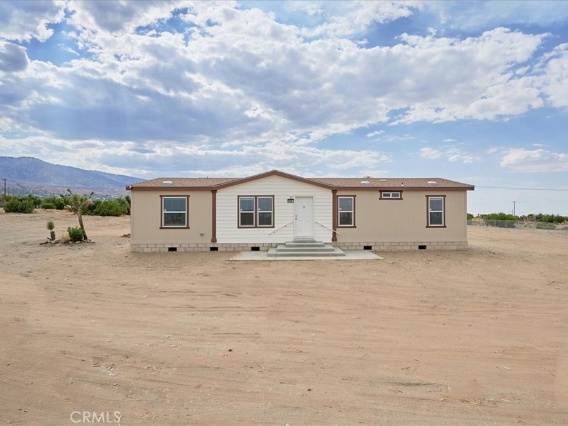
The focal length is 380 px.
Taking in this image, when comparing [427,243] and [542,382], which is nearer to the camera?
[542,382]

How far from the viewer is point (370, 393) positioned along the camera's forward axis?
488 centimetres

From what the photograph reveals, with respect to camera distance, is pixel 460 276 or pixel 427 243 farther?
pixel 427 243

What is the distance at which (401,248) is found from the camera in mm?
17932

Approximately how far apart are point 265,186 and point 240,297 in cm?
864

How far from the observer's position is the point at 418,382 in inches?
204

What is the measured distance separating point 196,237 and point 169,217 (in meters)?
1.50

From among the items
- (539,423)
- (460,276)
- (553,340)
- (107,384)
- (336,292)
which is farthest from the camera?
(460,276)

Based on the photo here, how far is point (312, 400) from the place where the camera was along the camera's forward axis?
15.4ft

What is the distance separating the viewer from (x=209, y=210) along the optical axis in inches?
695

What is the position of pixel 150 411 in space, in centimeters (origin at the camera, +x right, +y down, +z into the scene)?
(-154, 230, 441)

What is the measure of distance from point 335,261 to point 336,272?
2.20 meters

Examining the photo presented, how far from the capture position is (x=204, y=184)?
60.0 ft

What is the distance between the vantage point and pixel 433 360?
5927 mm

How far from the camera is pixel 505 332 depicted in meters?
7.27

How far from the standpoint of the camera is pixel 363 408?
4518 mm

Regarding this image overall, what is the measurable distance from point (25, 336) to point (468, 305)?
30.8 ft

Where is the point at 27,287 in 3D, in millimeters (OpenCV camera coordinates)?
(-7338, 2141, 10889)

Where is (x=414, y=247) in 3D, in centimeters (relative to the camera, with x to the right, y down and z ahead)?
(616, 166, 1799)

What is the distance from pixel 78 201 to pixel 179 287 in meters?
14.6

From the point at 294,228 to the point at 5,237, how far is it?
674 inches

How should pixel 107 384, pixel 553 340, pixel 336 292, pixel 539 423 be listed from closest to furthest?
pixel 539 423 → pixel 107 384 → pixel 553 340 → pixel 336 292
